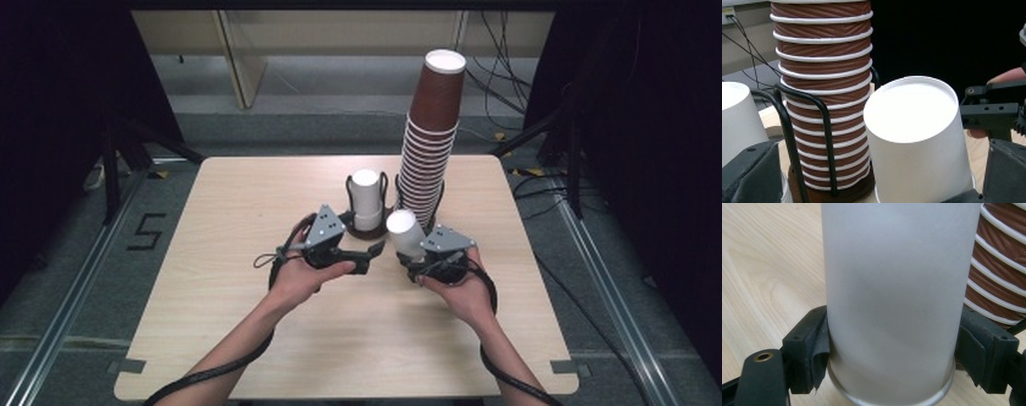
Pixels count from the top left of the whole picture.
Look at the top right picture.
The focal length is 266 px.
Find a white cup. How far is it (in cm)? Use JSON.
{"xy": [918, 151], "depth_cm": 14.7}
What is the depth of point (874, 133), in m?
0.150
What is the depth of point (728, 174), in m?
0.072
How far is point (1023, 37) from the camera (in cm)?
14.6
